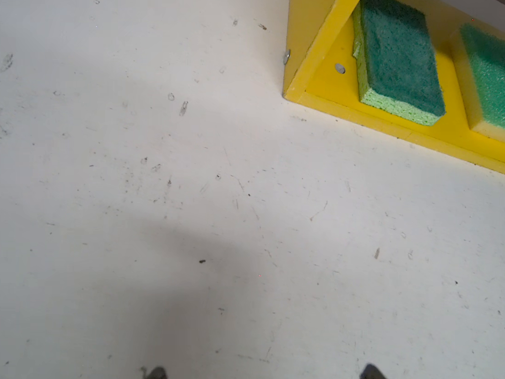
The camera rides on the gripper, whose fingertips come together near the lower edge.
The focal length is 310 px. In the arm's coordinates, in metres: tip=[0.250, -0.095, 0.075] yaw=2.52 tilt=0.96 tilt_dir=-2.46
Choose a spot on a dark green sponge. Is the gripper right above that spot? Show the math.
Dark green sponge: pixel (398, 58)
Where the gripper would land: (216, 371)
Gap right in the picture ≈ 0.129 m
Gap up in the picture ≈ 0.210 m
Picture right, in the arm's axes = (cos(yaw), sin(yaw)) = (cos(2.52), sin(2.52)) = (-0.813, 0.582)
Picture up, in the arm's axes = (-sin(yaw), cos(yaw)) = (-0.582, -0.813)
Move = gap right × picture right + gap up × picture up = 0.129 × (-0.813, 0.582) + 0.210 × (-0.582, -0.813) = (-0.227, -0.096) m
Goal = tip + move = (0.250, -0.095) + (-0.227, -0.096) = (0.023, -0.191) m
Distance to move = √((-0.227)² + (-0.096)²) = 0.246 m
Lined up (within 0.02 m)? 0.246 ≥ 0.02, so no
